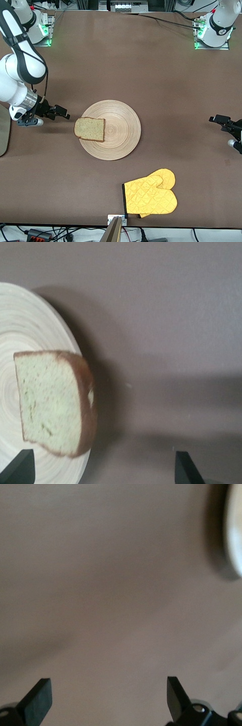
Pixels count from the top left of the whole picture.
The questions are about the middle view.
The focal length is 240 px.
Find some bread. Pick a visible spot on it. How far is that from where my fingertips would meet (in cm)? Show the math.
Where the fingertips would meet: pixel (107, 457), depth ≈ 16.4 cm
Bread: pixel (52, 403), depth ≈ 24.9 cm
Forward = object depth - fingertip depth = 24.9 - 16.4 = 8.5 cm
Right of the fingertips ≈ -6.2 cm
Down from the fingertips ≈ -2.6 cm
Straight-line distance = sqrt(forward^2 + right^2 + down^2) = sqrt(8.5^2 + (-6.2)^2 + (-2.6)^2) = 10.8 cm
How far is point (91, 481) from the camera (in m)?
0.298
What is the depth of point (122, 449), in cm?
27.2
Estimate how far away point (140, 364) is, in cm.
25.3
